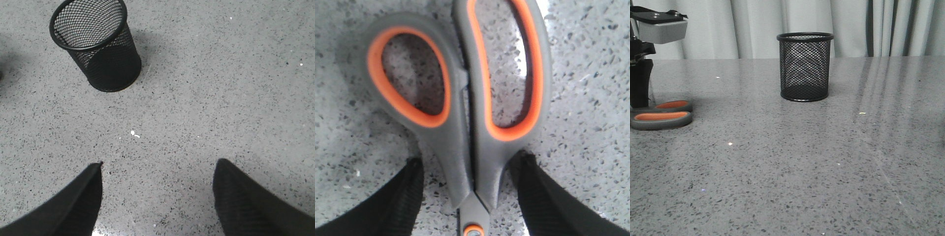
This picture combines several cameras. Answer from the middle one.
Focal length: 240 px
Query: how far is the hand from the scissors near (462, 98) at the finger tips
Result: 4 cm
